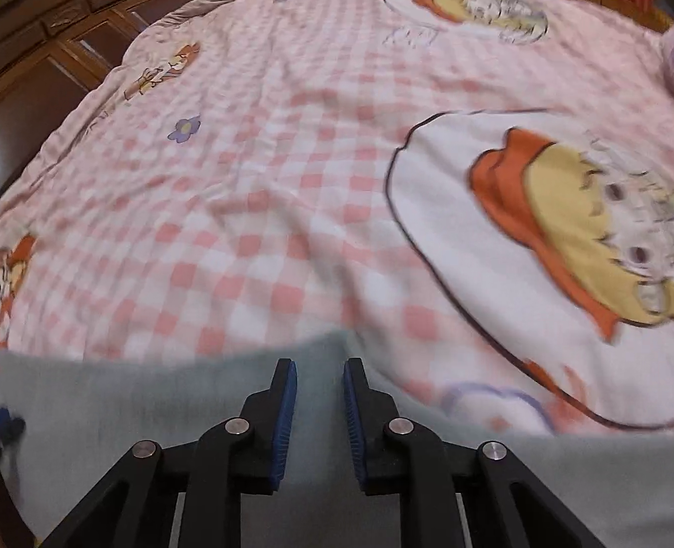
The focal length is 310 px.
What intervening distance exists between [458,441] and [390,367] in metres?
0.045

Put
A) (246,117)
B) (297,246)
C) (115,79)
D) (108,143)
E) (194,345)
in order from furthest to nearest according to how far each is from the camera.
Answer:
(115,79) → (108,143) → (246,117) → (297,246) → (194,345)

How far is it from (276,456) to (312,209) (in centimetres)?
15.1

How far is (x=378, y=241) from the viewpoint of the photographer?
16.9 cm

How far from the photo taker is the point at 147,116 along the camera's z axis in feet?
1.217

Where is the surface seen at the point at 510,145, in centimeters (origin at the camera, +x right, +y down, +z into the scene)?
(14.0, -10.4, 20.4)

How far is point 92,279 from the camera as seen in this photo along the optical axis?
20.5 cm

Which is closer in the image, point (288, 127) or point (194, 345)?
point (194, 345)

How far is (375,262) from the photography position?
0.526 feet

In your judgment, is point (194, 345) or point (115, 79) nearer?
point (194, 345)

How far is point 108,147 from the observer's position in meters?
0.347

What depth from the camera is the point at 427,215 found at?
17.8 cm

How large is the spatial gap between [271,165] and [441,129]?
0.144m

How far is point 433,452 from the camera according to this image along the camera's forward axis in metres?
0.065

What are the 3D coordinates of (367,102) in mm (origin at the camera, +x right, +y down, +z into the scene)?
(30, -164, 262)

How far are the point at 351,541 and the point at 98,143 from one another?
0.601 m

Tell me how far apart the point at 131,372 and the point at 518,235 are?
23.9 centimetres

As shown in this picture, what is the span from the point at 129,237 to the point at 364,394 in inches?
9.37

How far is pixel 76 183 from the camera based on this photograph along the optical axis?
1.021 feet

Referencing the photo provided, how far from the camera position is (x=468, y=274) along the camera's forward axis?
14.9 cm

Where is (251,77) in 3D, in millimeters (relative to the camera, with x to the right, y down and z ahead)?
(-119, -283, 365)

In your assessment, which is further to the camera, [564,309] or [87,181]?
[87,181]

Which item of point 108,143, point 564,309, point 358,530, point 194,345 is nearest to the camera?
point 358,530
